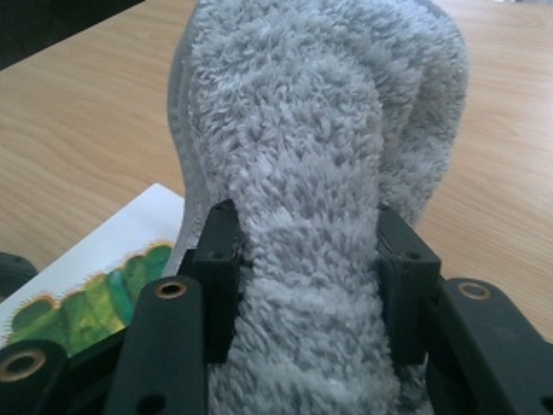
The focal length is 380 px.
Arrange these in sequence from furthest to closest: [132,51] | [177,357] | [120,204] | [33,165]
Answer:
[132,51]
[33,165]
[120,204]
[177,357]

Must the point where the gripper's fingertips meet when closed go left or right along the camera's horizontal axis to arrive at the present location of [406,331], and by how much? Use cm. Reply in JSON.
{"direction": "right", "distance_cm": 1.9}

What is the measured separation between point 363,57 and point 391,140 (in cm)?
2.2

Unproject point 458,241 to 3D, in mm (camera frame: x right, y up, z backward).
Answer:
(91, -17, -189)

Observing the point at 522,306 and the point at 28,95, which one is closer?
the point at 522,306

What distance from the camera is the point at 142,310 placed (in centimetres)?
6.2

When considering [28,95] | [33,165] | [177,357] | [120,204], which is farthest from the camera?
[28,95]

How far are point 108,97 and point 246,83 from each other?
0.292m

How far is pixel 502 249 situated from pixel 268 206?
15.4cm

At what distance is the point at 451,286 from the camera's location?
0.232 ft

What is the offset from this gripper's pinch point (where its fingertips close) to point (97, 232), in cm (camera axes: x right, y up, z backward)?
(-10.2, -0.7, -8.6)

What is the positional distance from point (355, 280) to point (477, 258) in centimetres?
13.4

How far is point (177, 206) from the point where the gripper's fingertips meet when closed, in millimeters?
110

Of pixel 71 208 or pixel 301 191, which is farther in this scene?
pixel 71 208

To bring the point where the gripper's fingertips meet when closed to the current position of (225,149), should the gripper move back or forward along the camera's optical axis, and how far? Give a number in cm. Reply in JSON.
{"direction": "back", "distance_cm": 2.7}

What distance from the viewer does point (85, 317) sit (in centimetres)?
16.4

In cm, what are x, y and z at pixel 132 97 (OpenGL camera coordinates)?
(-12.7, 9.6, -32.5)

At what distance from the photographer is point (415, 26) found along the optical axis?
88 mm

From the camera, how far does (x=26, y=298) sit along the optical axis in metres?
0.175

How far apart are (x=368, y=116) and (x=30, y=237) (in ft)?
0.733

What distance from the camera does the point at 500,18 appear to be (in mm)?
350

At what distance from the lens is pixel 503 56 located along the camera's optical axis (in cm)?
30.4

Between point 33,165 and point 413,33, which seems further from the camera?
point 33,165

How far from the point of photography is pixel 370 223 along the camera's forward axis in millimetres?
80

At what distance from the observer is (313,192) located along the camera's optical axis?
78 mm

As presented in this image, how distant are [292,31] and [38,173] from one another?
251mm

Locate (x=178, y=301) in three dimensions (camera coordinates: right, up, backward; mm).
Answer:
(-17, -16, -64)
